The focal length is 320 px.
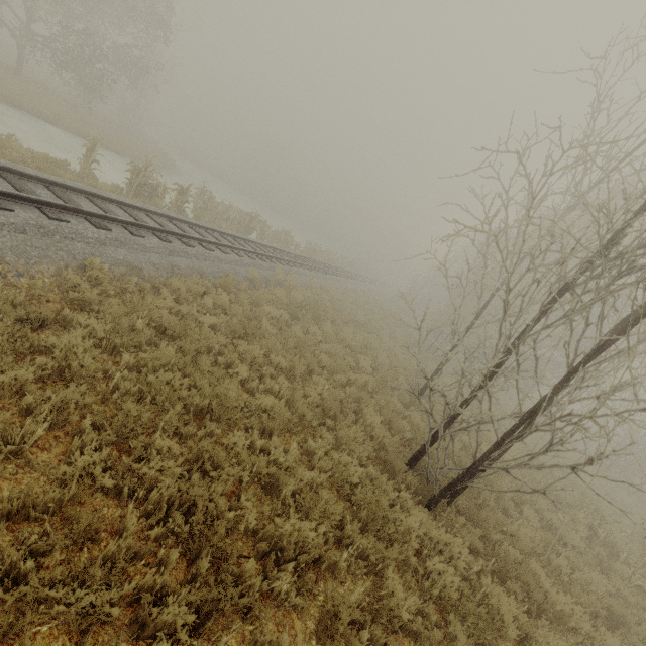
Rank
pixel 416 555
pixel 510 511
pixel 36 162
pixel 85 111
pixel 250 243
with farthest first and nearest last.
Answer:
pixel 85 111 → pixel 250 243 → pixel 36 162 → pixel 510 511 → pixel 416 555

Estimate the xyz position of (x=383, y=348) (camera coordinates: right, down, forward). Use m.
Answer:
(2.86, 1.23, 15.41)

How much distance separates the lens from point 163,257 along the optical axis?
29.3 ft

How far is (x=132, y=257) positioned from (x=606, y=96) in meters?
13.6

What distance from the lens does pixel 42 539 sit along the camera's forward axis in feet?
8.88

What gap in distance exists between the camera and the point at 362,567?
15.3 ft

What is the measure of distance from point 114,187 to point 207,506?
1378cm

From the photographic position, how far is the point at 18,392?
4012 mm

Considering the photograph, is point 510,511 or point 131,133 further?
point 131,133

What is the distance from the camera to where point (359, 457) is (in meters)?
6.57

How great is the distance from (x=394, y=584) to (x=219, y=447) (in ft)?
9.47

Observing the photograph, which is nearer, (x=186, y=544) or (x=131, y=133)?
(x=186, y=544)

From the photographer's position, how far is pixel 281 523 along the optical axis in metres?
3.99

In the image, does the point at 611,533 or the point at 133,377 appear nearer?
the point at 133,377

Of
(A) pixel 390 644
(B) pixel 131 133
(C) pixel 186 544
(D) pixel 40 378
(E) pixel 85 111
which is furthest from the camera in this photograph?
(B) pixel 131 133

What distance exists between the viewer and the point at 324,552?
13.6 ft

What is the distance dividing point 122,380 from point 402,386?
926cm

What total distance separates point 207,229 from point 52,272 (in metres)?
8.56

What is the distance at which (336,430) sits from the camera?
23.0 feet

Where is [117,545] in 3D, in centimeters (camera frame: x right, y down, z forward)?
(-188, 204, 296)

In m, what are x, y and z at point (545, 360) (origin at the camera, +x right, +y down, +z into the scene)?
(17.14, 2.92, 24.88)

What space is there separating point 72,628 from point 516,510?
31.7ft

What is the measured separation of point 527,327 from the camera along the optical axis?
6047 mm
